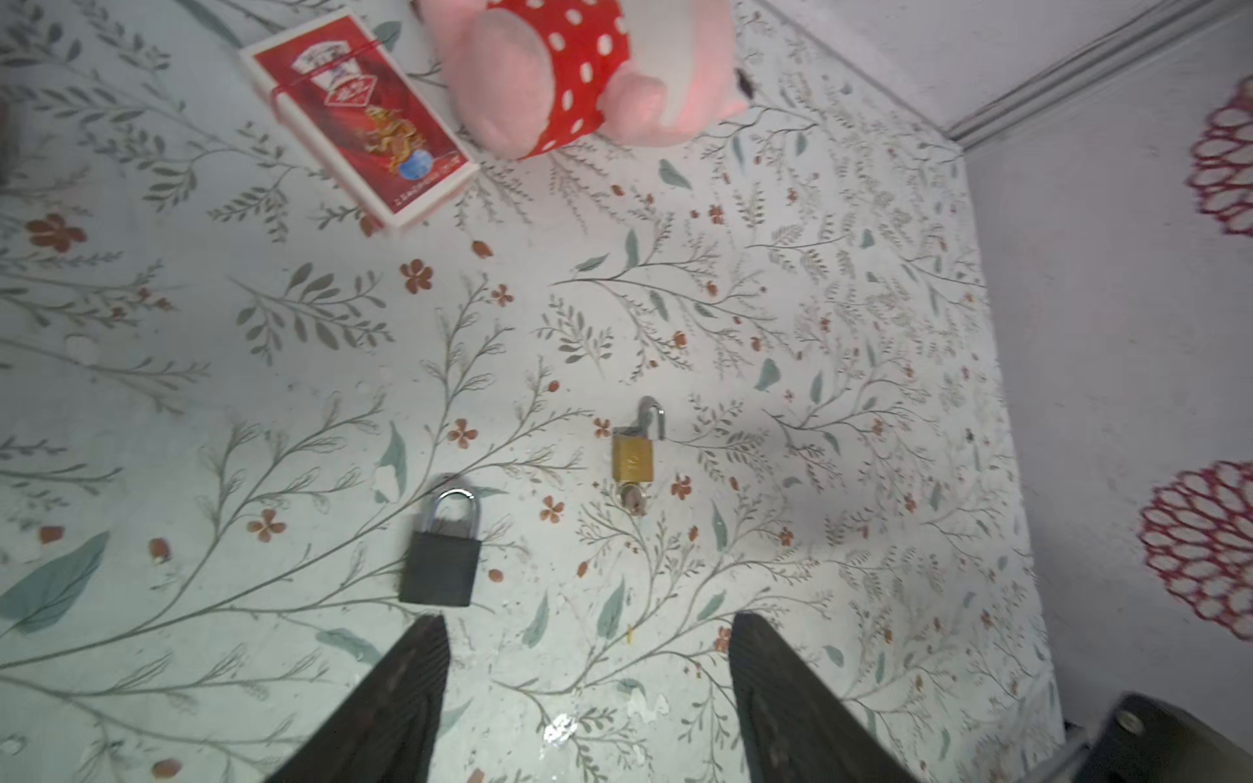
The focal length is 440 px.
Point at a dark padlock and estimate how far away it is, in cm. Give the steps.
Location: (441, 561)
Opposite edges: (411, 541), (479, 552)
Span in pixels = sqrt((479 - 411)**2 + (552 - 541)**2) = 69 px
True span ~ 3.1 cm
Depth = focal length * true span / span in pixels = 440 * 3.1 / 69 = 19.8 cm
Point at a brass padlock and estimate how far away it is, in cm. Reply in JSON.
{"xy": [633, 447], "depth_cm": 26.3}
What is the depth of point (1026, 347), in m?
0.580
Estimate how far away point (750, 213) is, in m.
0.368
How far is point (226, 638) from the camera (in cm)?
17.0
